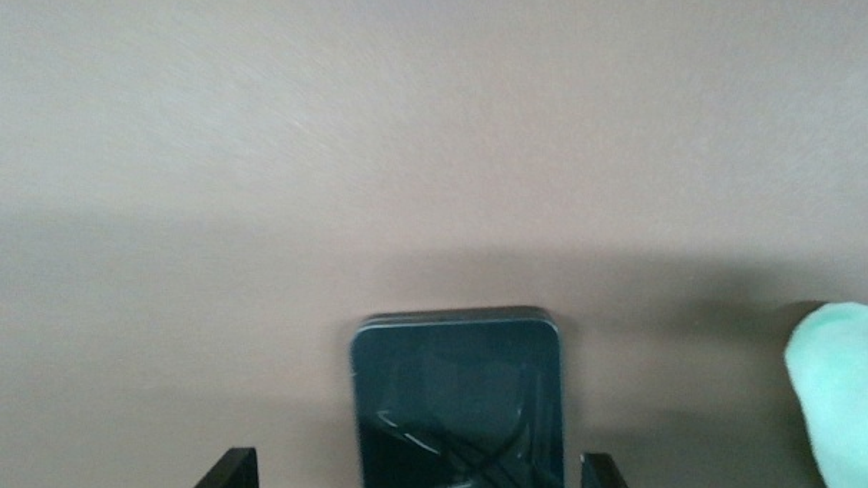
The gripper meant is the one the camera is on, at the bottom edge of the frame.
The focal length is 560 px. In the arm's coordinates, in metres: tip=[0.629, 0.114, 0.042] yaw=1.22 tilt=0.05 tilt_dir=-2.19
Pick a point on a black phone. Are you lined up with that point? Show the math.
Black phone: at (458, 425)
Where the gripper would land: (434, 422)
Offset right in the image ≈ 0.008 m
Offset up in the image ≈ -0.001 m
Image right, in the arm's axes = (cos(yaw), sin(yaw)) = (cos(1.22), sin(1.22)) = (0.344, 0.939)
Image up, in the arm's axes = (-sin(yaw), cos(yaw)) = (-0.939, 0.344)
Move = offset right * image right + offset up * image up = 0.008 * (0.344, 0.939) + (-0.001) * (-0.939, 0.344) = (0.004, 0.007) m
New position = tip + move = (0.629, 0.114) + (0.004, 0.007) = (0.633, 0.121) m
Distance to move = sqrt(0.004^2 + 0.007^2) = 0.008 m
Lined up (within 0.02 m)? 0.008 < 0.02, so yes
